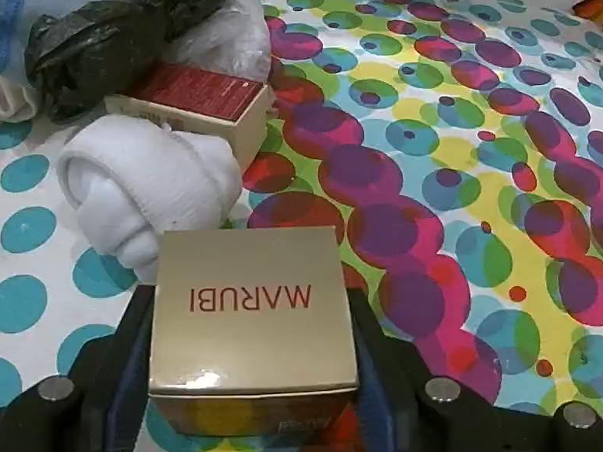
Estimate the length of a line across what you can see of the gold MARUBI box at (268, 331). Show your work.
Physical size ≈ 4.3 cm
Endpoints: (152, 333), (353, 330)
Apparent size = sqrt((353 - 152)^2 + (333 - 330)^2) = 201 px
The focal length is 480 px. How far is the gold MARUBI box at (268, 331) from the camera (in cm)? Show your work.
Depth = focal length * physical size / apparent size = 480 * 4.3 / 201 = 10.3 cm
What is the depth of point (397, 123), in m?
0.212
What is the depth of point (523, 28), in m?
0.277
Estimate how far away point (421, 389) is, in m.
0.075
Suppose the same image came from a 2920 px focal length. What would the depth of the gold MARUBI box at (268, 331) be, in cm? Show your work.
Depth = focal length * physical size / apparent size = 2920 * 4.3 / 201 = 62.5 cm
